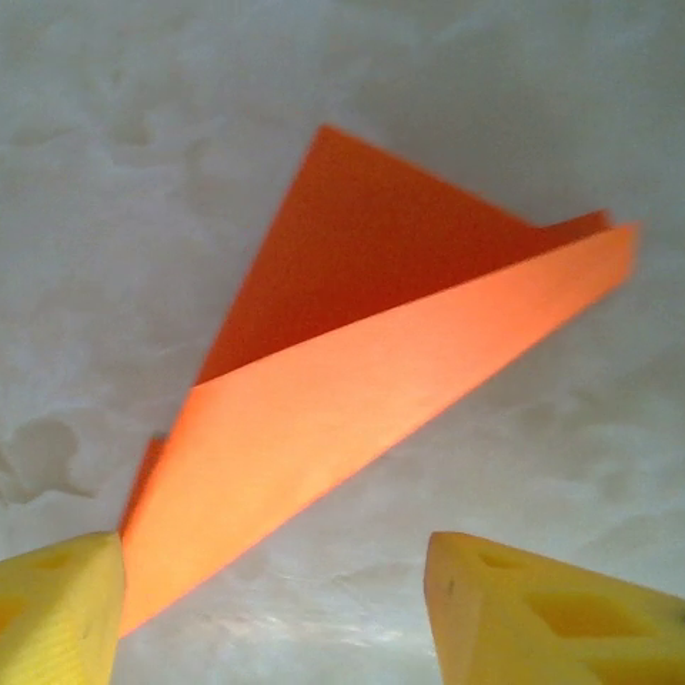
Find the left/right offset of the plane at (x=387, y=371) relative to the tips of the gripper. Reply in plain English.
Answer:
0.026 meters to the right to line up with the plane at (x=387, y=371).
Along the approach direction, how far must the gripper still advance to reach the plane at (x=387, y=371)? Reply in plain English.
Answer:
Something like 0.047 meters.
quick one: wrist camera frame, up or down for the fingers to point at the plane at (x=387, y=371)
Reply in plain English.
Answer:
Up, in the image.
